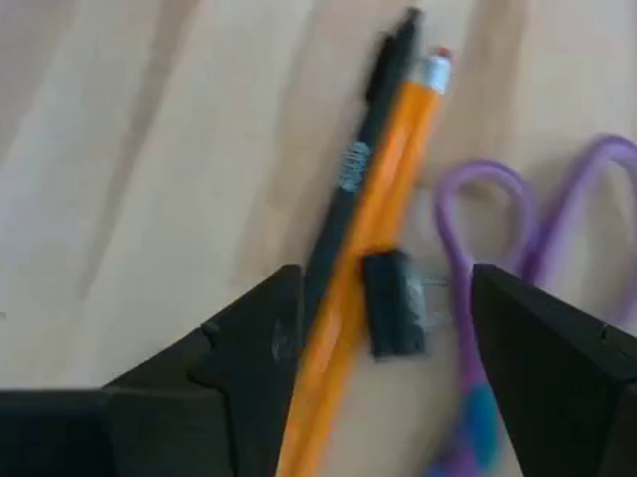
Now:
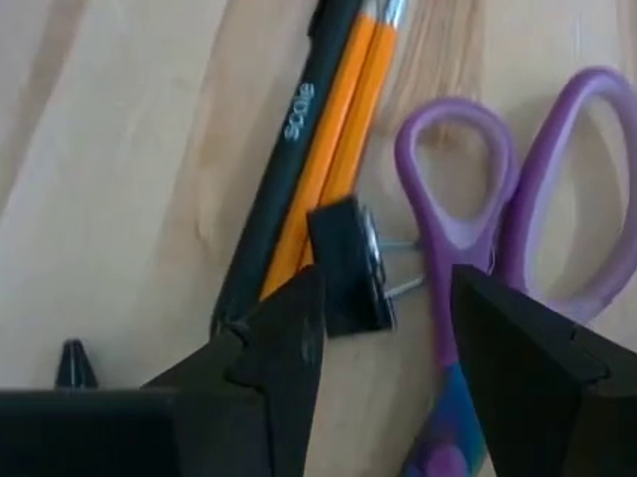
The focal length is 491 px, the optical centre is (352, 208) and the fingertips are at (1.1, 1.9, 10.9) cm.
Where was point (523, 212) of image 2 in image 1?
[544, 258]
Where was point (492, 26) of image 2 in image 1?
[524, 92]
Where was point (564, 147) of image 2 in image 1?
[580, 207]
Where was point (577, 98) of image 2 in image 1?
[594, 160]
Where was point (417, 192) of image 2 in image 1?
[450, 235]
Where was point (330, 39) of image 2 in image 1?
[383, 101]
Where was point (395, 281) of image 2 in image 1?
[428, 315]
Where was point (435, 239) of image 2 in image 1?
[463, 275]
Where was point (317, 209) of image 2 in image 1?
[365, 252]
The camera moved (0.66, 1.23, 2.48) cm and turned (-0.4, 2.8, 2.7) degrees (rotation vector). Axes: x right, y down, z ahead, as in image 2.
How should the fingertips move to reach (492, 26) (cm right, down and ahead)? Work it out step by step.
In image 1: (524, 92)
Lens distortion: small
With the camera's turn undone = (524, 92) rotated by (0.4, -2.8, -2.7) degrees = (492, 83)
Parallax in y = 83 - 26 = 57 px
Pixels from centre = 83 - 208 = -125 px
Depth = (focal length * move down - pixels from centre * move ahead) / parallax = (491 * 1.23 - (-125) * 2.48) / 57 = (603.93 - (-310)) / 57 = 913.93 / 57 = 16.0 cm
Right of the camera = (x - centre x) * depth / focal length = (492 - 352) * 16.0 / 491 = 4.6 cm
Down from the camera = (y - centre y) * depth / focal length = (26 - 208) * 16.0 / 491 = -5.9 cm
From the fingertips = (right, down, depth) - fingertips = (4.6, -5.9, 16.0) - (1.1, 1.9, 10.9) = (3.5, -7.8, 5.1) cm
Between the fingers? no
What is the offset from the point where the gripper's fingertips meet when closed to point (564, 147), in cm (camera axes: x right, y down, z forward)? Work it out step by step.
In image 1: (580, 207)
Lens distortion: small
With the camera's turn undone = (580, 207) rotated by (0.4, -2.8, -2.7) degrees = (551, 194)
Parallax in y = 194 - 147 = 47 px
Pixels from centre = 194 - 208 = -14 px
Depth = (focal length * move down - pixels from centre * move ahead) / parallax = (491 * 1.23 - (-14) * 2.48) / 47 = (603.93 - (-34.72)) / 47 = 638.65 / 47 = 13.6 cm
Right of the camera = (x - centre x) * depth / focal length = (564 - 352) * 13.6 / 491 = 5.9 cm
Down from the camera = (y - centre y) * depth / focal length = (147 - 208) * 13.6 / 491 = -1.7 cm
From the fingertips = (right, down, depth) - fingertips = (5.9, -1.7, 13.6) - (1.1, 1.9, 10.9) = (4.8, -3.6, 2.7) cm
Between the fingers? no
